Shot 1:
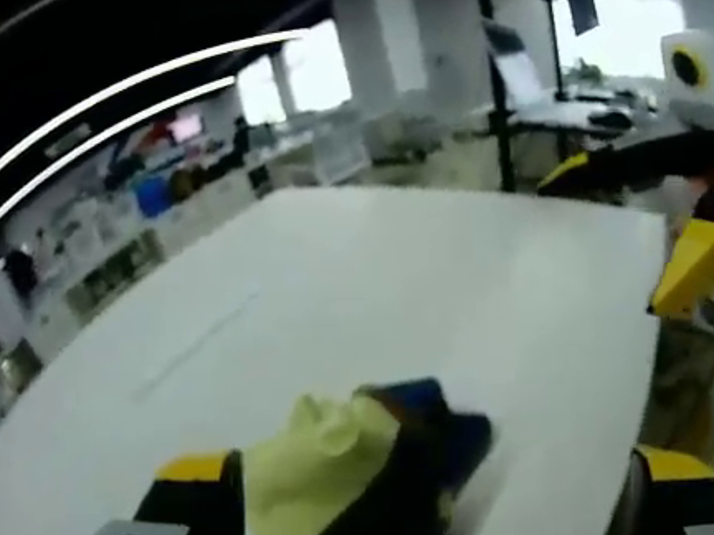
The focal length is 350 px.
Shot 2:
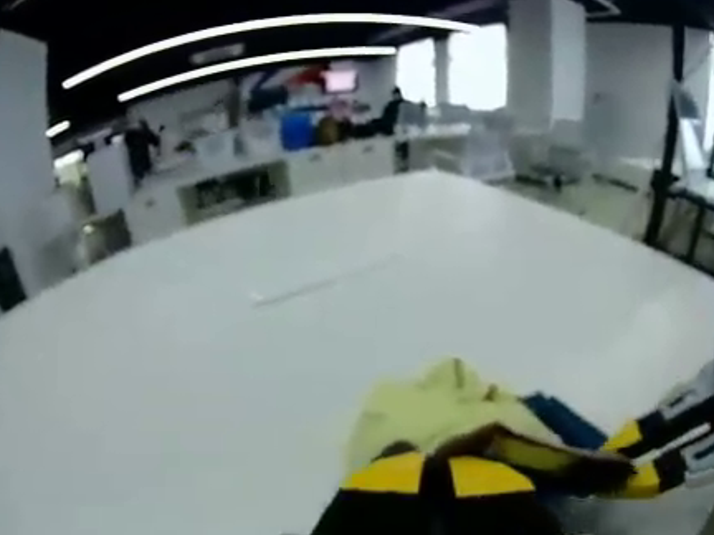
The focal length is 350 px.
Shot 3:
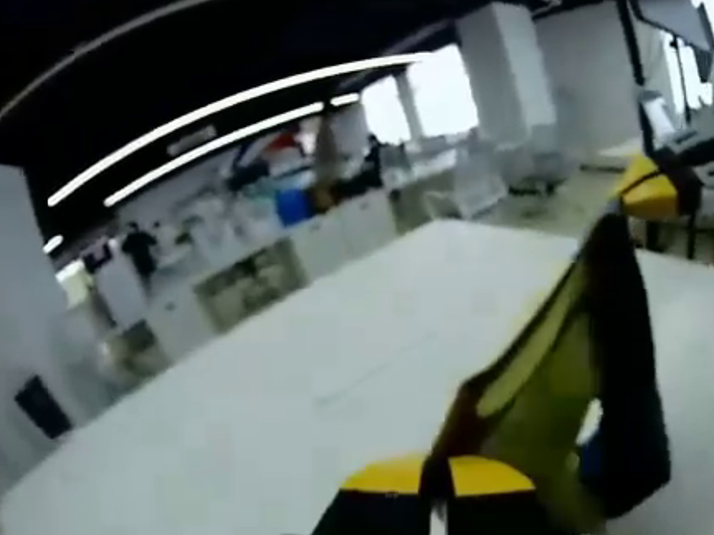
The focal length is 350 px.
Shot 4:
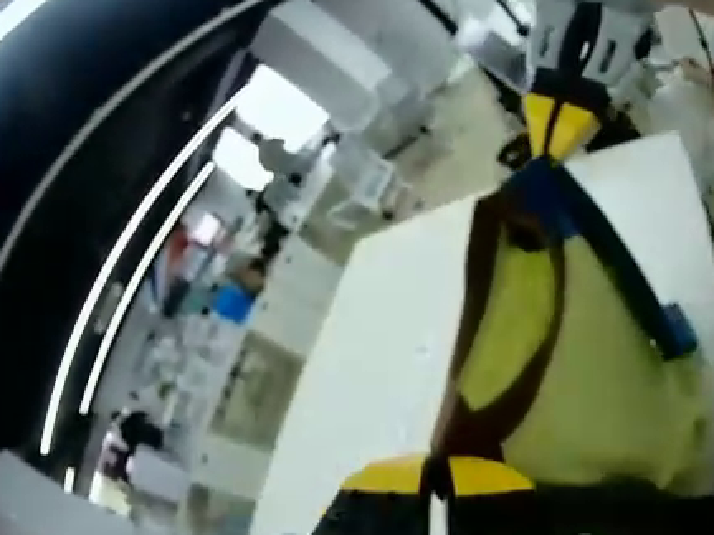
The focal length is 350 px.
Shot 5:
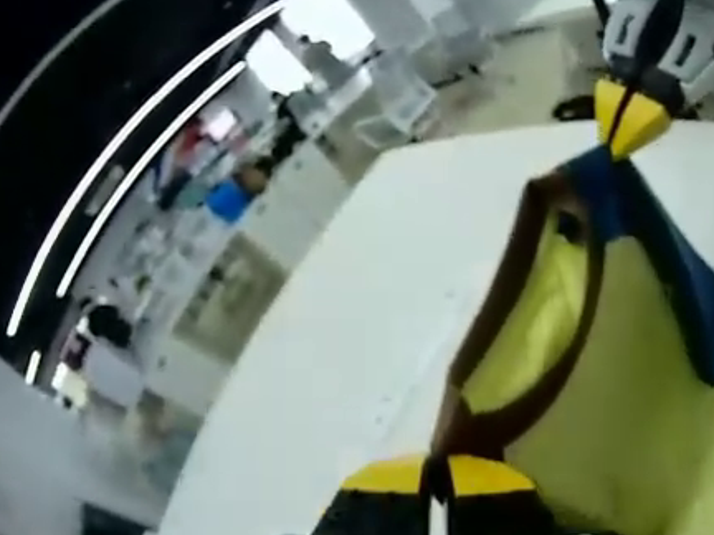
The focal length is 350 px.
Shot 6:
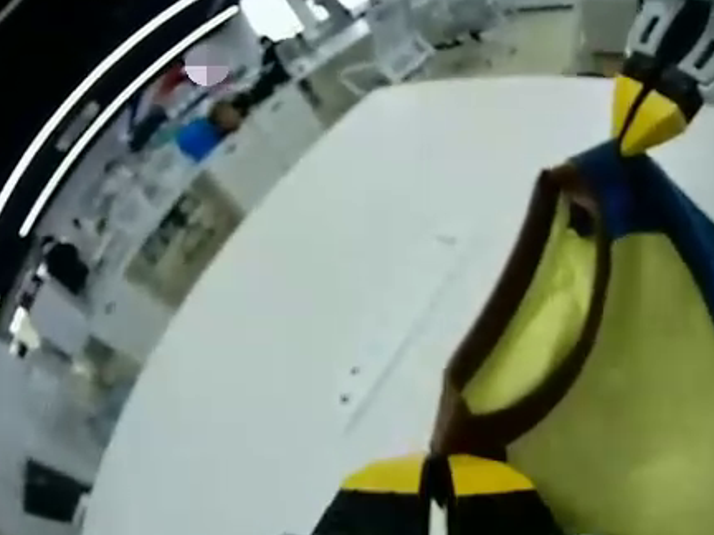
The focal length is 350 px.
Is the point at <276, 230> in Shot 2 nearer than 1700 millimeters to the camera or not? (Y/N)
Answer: Y
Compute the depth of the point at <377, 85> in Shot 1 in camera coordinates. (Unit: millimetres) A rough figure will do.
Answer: 3986
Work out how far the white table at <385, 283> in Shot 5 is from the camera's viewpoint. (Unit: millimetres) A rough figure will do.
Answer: 696
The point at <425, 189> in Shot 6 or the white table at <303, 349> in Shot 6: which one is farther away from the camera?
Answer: point at <425, 189> in Shot 6
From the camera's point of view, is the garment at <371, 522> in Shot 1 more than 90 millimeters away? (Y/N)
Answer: Y
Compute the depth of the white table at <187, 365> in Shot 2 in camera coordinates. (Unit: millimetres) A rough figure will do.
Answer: 422
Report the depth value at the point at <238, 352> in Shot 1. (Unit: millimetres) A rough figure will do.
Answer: 468
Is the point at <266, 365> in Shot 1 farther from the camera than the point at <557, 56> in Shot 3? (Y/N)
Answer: N
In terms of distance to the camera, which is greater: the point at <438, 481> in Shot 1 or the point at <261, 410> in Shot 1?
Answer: point at <261, 410> in Shot 1
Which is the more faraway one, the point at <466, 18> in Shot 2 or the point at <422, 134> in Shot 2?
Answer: point at <466, 18> in Shot 2
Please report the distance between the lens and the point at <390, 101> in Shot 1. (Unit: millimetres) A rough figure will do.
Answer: 3985
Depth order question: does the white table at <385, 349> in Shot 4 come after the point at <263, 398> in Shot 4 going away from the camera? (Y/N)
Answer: N
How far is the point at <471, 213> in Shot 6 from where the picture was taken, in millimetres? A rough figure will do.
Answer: 440
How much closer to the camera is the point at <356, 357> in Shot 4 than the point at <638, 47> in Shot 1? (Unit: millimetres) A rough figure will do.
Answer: 1291
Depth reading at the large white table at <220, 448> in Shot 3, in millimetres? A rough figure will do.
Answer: 562
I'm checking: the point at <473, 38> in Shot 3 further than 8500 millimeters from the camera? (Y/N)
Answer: N
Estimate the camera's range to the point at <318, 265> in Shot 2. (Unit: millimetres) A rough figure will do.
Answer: 630
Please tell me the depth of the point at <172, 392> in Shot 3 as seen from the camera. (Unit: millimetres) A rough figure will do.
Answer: 839
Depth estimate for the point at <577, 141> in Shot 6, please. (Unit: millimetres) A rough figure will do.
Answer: 421
